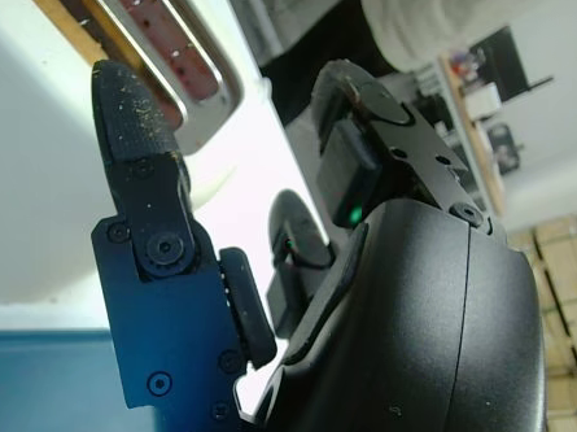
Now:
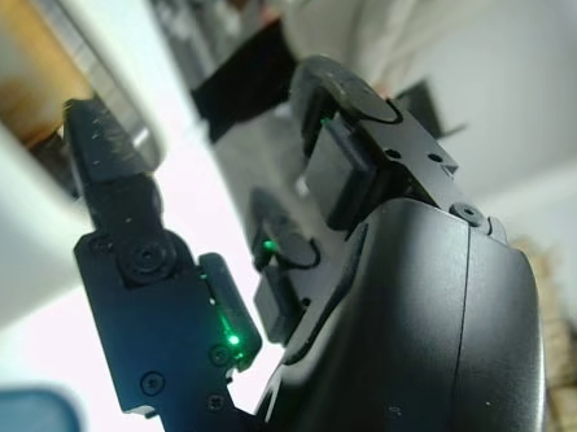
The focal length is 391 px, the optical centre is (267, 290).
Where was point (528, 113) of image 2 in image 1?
out of view
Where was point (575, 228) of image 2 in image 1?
out of view
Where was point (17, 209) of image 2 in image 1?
hidden
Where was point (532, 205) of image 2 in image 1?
out of view
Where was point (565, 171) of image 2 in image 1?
out of view
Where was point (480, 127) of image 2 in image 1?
[567, 79]
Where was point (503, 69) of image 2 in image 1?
out of view
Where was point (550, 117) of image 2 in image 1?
out of view
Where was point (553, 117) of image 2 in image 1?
out of view
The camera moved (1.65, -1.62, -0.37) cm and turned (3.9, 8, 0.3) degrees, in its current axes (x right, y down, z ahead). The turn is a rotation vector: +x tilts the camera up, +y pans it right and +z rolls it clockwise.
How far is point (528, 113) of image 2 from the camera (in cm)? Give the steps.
Match in image 1: out of view, so can't triangulate
Estimated depth ≈ 313.6 cm
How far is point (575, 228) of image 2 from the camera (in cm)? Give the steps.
Match in image 1: out of view, so can't triangulate
Estimated depth ≈ 294.2 cm
